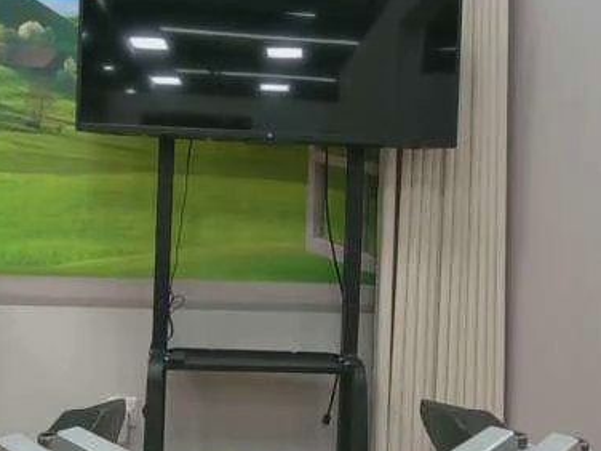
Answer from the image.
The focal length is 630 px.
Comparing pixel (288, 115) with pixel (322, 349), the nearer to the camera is pixel (288, 115).
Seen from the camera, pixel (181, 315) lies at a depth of 1.7 m.
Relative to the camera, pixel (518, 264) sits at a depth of 1.8 m.
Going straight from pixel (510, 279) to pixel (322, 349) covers 0.6 m.
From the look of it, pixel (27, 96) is 1.7 m from the camera.
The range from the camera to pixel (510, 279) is 1.8 m.
